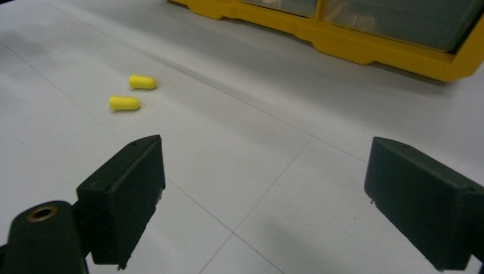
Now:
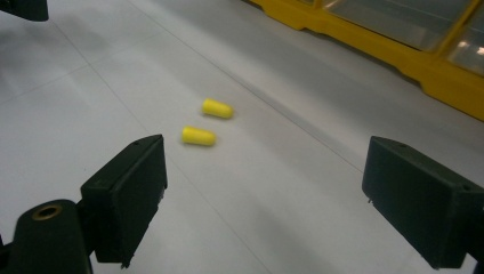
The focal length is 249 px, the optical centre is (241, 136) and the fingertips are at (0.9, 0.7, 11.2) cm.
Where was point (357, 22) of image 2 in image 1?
[259, 3]
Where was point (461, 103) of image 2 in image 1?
[343, 53]
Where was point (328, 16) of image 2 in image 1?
[236, 2]
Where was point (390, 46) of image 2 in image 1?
[285, 17]
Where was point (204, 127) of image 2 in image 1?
[129, 95]
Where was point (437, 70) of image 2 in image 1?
[320, 29]
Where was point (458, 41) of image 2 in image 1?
[327, 4]
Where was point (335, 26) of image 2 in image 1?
[243, 10]
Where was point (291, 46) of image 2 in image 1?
[212, 32]
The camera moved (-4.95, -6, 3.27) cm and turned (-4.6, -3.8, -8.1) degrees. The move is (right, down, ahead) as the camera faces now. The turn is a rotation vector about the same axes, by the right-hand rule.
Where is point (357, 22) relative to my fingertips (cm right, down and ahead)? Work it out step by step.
Same point in image 1: (259, 3)
Lens distortion: small
Without the rotation = (259, 3) rotated by (4.6, 3.8, 8.1) degrees = (298, -20)
Parallax in x = 298 - 357 = -59 px
Pixels from centre = 298 - 241 = 57 px
Depth = (focal length * move right - pixels from centre * move ahead) / parallax = (249 * (-4.95) - 57 * 3.27) / (-59) = (-1232.55 - 186.39) / (-59) = -1418.94 / (-59) = 24.0 cm
Right of the camera ~ 11.4 cm
Down from the camera ~ -11.2 cm
From the fingertips = (right, down, depth) - fingertips = (11.4, -11.2, 24.0) - (0.9, 0.7, 11.2) = (10.5, -11.9, 12.8) cm
Between the fingers? no
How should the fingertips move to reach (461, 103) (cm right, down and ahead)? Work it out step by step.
Same point in image 1: (343, 53)
Lens distortion: small
Without the rotation = (343, 53) rotated by (4.6, 3.8, 8.1) degrees = (379, 45)
Parallax in x = 379 - 461 = -82 px
Pixels from centre = 379 - 241 = 138 px
Depth = (focal length * move right - pixels from centre * move ahead) / parallax = (249 * (-4.95) - 138 * 3.27) / (-82) = (-1232.55 - 451.26) / (-82) = -1683.81 / (-82) = 20.5 cm
Right of the camera ~ 18.3 cm
Down from the camera ~ -2.8 cm
From the fingertips = (right, down, depth) - fingertips = (18.3, -2.8, 20.5) - (0.9, 0.7, 11.2) = (17.4, -3.5, 9.3) cm
Between the fingers? no
